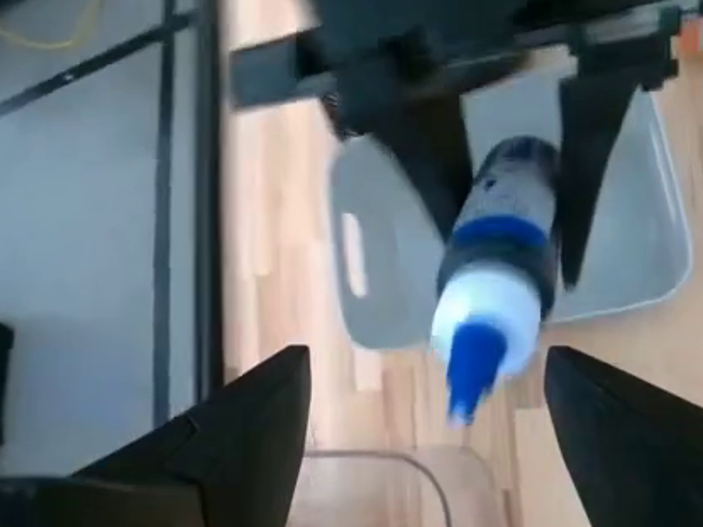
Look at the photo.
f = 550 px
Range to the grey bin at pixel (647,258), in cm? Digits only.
32.6
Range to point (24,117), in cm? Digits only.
236.1
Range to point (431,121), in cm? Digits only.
17.7
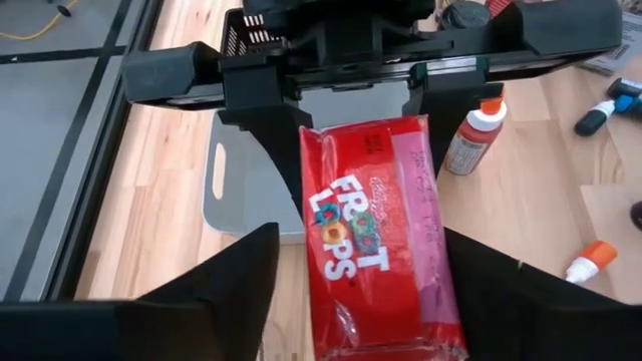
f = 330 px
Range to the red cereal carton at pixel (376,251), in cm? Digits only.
8.7
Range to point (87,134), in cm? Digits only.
154.2
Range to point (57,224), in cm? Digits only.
137.0
